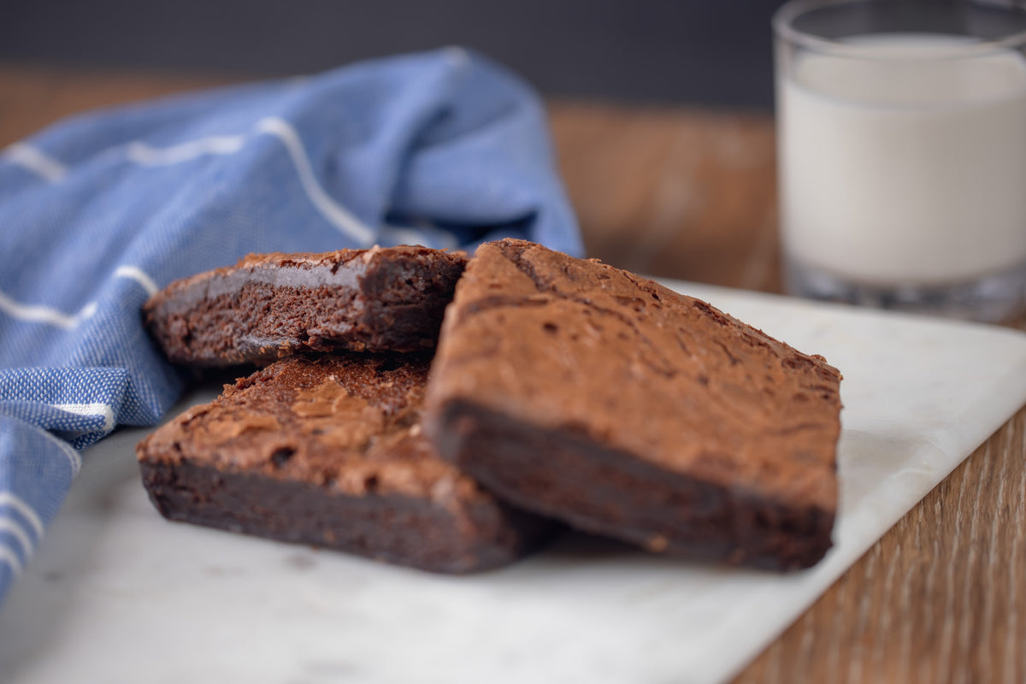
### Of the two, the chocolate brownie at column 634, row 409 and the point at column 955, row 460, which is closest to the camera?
The chocolate brownie at column 634, row 409

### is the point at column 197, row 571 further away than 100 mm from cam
Yep

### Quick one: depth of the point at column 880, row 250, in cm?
39.0 cm

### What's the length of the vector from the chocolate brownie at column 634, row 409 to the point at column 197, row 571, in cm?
8.5 cm

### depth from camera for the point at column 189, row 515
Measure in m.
0.297 m

